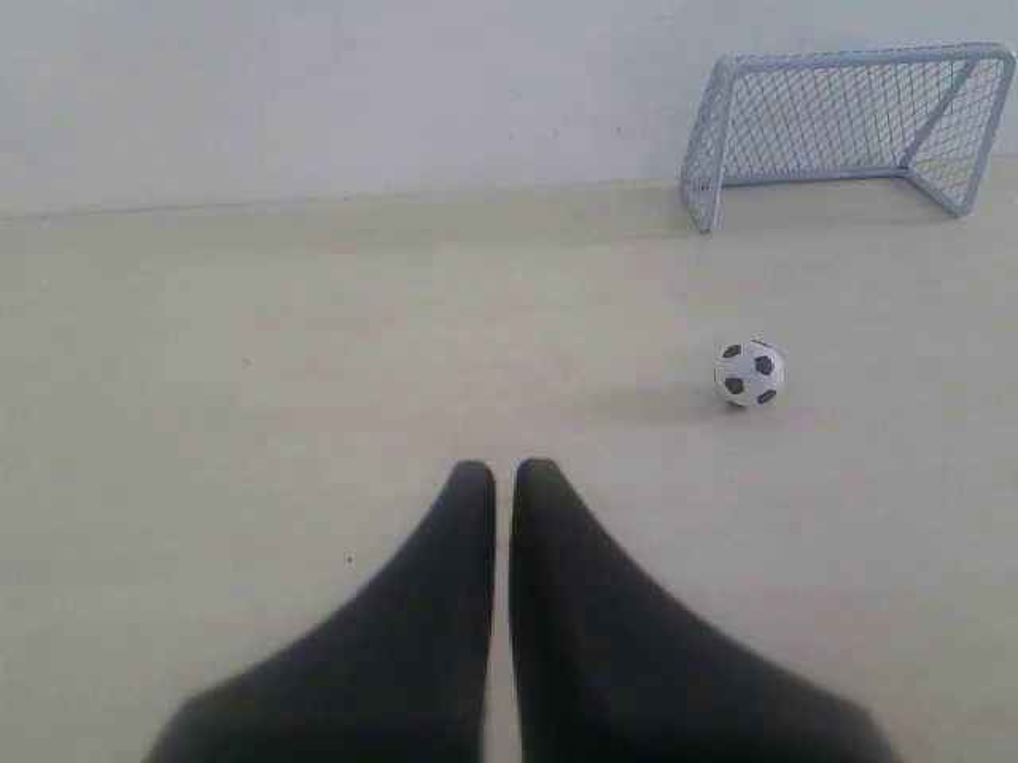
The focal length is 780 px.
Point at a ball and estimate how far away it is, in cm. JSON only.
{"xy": [746, 371], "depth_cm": 39.9}
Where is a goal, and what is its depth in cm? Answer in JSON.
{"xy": [848, 129], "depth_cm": 65.4}
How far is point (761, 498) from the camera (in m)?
0.365
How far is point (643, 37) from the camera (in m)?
0.616
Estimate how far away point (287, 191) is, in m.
0.678
